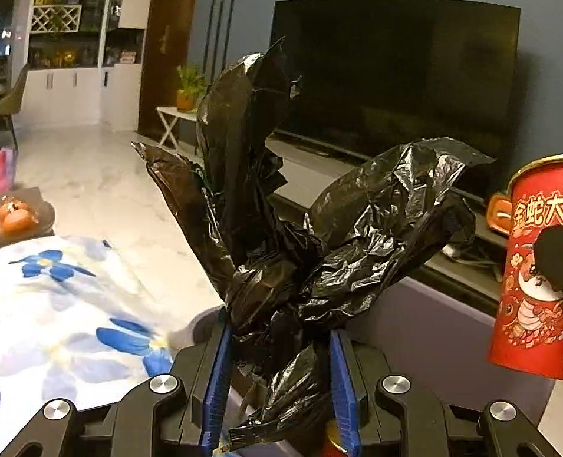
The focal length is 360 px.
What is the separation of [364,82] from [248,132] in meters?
1.69

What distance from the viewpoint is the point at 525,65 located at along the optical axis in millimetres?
1126

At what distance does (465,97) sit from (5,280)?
5.008 feet

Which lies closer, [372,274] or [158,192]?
[372,274]

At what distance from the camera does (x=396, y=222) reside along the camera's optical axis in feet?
0.34

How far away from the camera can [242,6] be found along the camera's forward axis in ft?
7.65

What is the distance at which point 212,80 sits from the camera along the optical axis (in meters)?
2.75

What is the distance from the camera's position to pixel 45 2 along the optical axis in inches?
120.13

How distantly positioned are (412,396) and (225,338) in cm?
5.4

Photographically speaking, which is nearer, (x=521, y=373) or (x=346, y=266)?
(x=346, y=266)

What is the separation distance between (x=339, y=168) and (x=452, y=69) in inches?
27.91

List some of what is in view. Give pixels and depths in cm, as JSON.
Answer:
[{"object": "black bag", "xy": [303, 255], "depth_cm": 11.1}]

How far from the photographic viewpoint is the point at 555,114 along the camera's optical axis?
1.08m

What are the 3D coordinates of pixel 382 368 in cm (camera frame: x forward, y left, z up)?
(8.5, -2.6, -3.6)

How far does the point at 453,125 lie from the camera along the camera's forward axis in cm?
132.3

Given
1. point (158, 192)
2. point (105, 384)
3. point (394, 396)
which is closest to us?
point (394, 396)

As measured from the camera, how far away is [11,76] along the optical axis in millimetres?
3179

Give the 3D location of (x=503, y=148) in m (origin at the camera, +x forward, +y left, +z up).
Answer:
(1.287, -0.939, 0.340)
